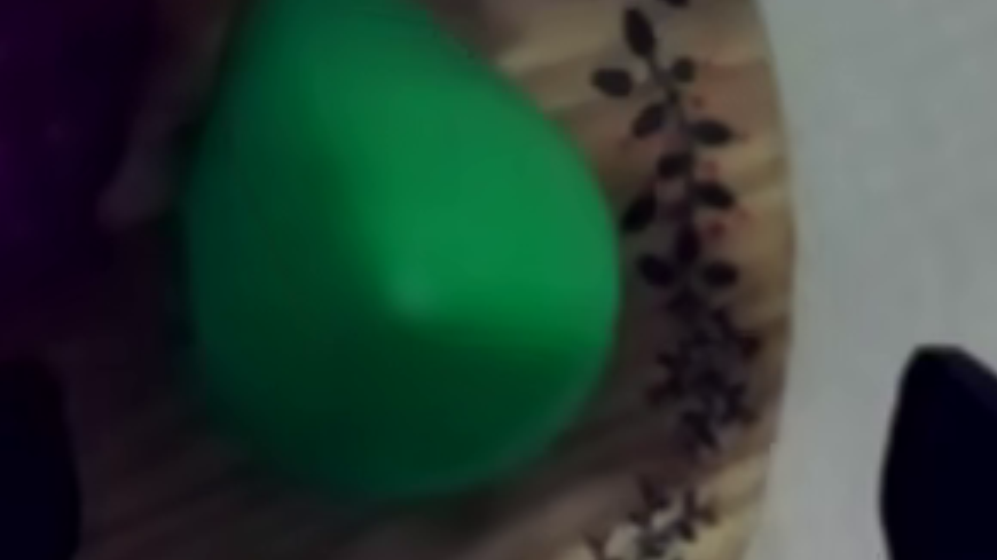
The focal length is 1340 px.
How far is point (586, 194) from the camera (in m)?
0.18
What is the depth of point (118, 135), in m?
0.18
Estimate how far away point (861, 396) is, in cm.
24.8
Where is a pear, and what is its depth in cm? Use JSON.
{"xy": [403, 262], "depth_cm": 16.3}
